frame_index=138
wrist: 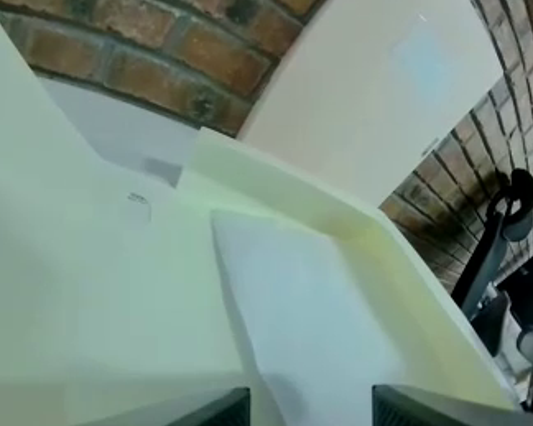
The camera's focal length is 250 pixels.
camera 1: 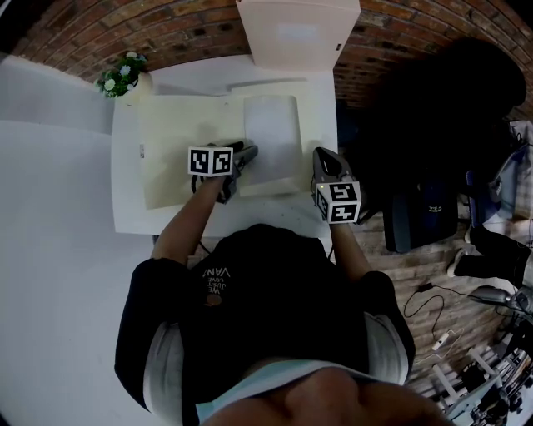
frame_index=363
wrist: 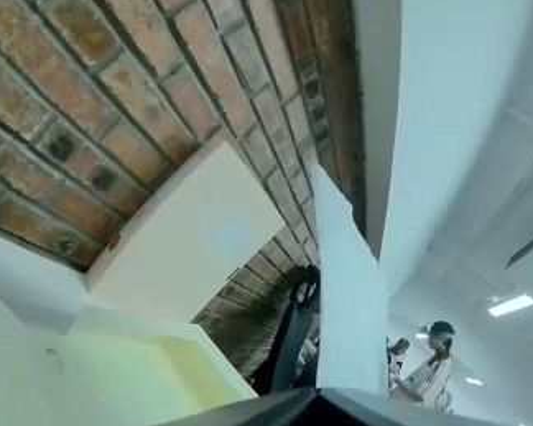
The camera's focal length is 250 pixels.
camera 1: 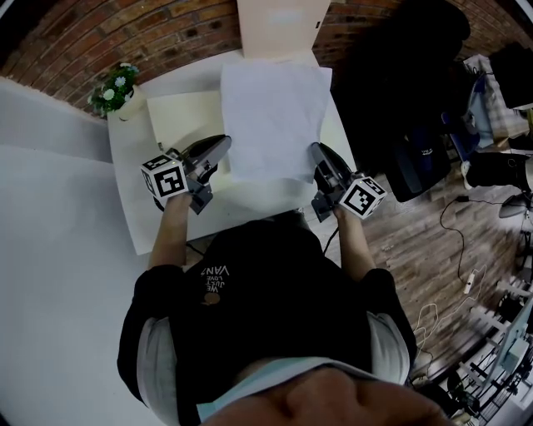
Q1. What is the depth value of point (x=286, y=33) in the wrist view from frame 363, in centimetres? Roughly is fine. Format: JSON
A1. {"result_cm": 42}

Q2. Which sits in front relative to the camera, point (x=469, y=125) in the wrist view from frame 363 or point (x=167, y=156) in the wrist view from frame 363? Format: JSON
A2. {"result": "point (x=167, y=156) in the wrist view from frame 363"}

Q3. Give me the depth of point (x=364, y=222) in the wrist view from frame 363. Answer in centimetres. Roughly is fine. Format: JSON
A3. {"result_cm": 113}

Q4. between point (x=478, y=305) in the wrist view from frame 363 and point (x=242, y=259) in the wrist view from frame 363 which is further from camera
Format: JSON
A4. {"result": "point (x=478, y=305) in the wrist view from frame 363"}

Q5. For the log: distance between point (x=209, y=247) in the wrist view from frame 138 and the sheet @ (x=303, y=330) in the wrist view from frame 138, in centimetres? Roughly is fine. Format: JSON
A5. {"result_cm": 8}

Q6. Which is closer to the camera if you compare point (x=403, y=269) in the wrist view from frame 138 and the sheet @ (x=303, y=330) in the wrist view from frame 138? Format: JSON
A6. {"result": "sheet @ (x=303, y=330) in the wrist view from frame 138"}

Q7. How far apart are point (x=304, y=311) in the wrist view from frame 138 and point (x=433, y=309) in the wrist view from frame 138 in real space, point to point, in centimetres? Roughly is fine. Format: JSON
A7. {"result_cm": 11}

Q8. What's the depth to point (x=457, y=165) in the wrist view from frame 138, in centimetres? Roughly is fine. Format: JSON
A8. {"result_cm": 48}

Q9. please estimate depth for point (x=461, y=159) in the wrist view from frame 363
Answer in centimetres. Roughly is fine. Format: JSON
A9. {"result_cm": 125}

